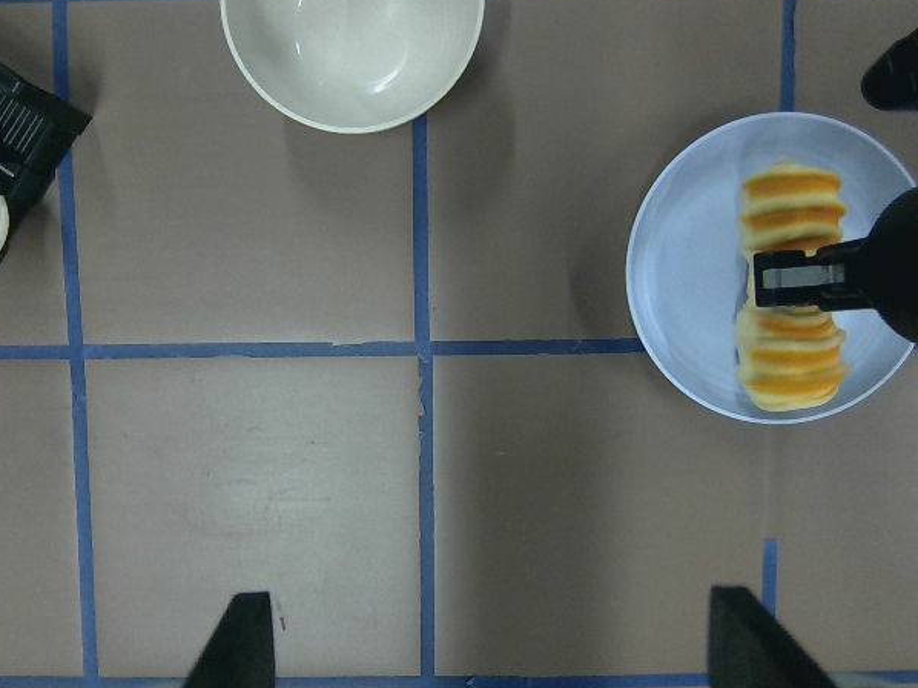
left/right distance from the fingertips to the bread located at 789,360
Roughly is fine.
8 in right
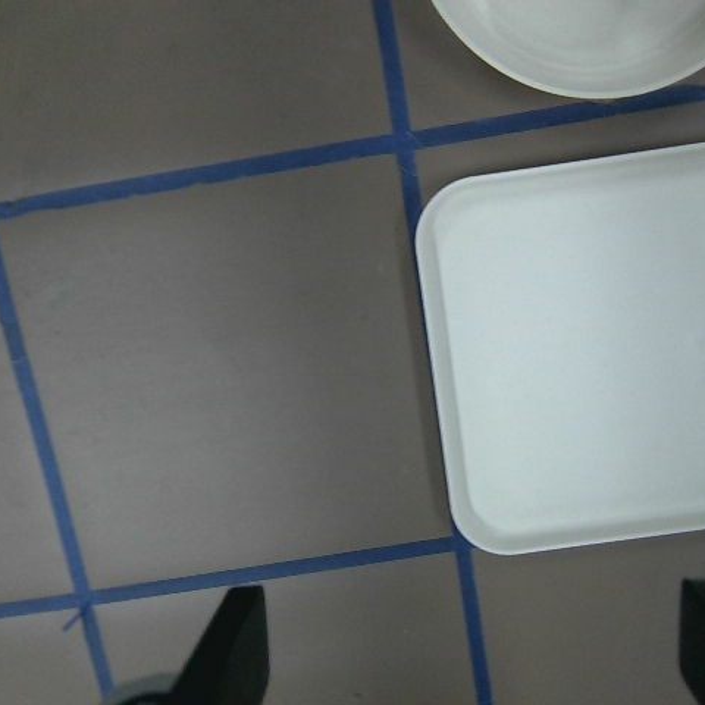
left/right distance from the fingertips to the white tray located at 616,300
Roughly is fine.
4 in right
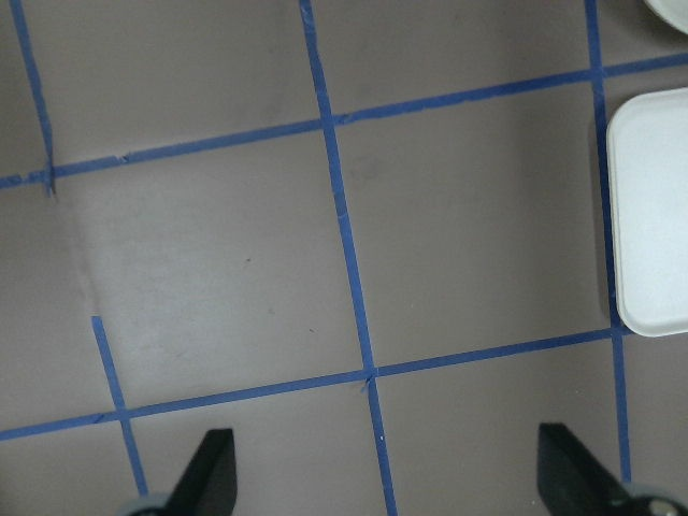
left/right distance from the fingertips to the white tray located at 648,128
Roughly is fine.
10 in right
